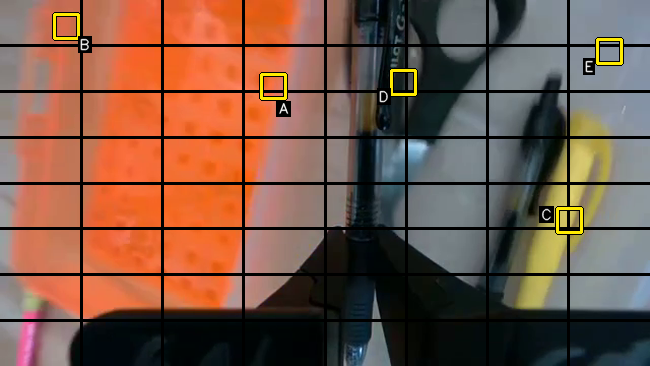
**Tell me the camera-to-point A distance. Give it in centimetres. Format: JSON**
{"estimate_cm": 16.0}

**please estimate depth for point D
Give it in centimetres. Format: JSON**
{"estimate_cm": 13.1}

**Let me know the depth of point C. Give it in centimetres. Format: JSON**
{"estimate_cm": 12.5}

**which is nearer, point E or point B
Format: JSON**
{"estimate": "point E"}

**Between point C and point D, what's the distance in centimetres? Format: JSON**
{"estimate_cm": 8.2}

